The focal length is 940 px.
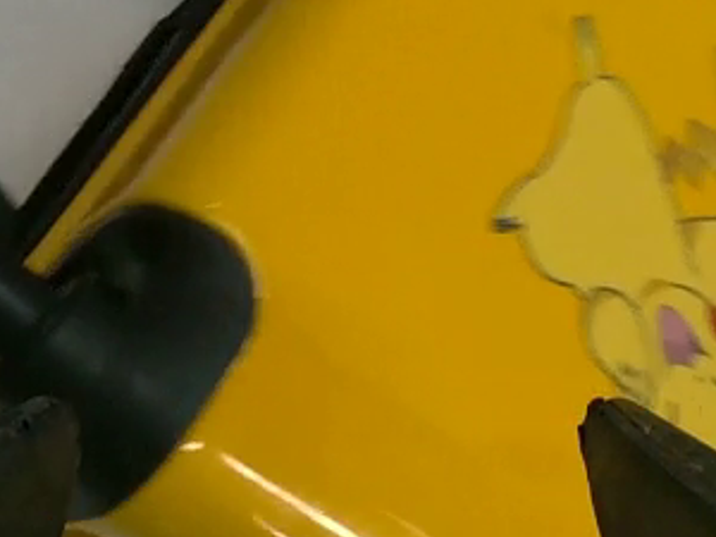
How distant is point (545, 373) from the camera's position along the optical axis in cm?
31.3

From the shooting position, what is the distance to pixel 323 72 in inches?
11.47

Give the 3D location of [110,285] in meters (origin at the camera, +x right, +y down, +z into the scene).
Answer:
(-0.063, 0.004, 0.240)

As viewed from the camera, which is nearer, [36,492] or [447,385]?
[36,492]

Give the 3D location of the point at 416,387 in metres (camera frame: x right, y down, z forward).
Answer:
(0.018, 0.036, 0.280)

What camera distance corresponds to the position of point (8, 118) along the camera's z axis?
45.1 centimetres

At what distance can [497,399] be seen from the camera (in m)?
0.30

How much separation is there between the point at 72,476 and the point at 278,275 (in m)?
0.12

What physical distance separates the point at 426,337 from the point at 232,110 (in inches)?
3.51

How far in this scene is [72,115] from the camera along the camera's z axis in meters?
0.47

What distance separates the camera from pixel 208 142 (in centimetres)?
27.1

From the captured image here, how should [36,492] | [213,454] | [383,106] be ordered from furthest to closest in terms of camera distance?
1. [383,106]
2. [213,454]
3. [36,492]

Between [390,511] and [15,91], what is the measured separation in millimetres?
303

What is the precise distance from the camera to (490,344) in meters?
0.30

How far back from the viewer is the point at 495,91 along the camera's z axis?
329 millimetres

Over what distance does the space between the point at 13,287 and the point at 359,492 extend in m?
0.11

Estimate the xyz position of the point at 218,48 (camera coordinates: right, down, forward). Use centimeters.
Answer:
(-4.7, -7.4, 31.9)

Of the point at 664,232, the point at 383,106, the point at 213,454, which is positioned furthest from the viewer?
the point at 664,232

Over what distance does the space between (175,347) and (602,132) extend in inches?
7.98

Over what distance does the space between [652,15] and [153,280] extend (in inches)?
10.41

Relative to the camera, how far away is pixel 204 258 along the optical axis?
0.25 metres

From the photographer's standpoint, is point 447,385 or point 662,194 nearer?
point 447,385
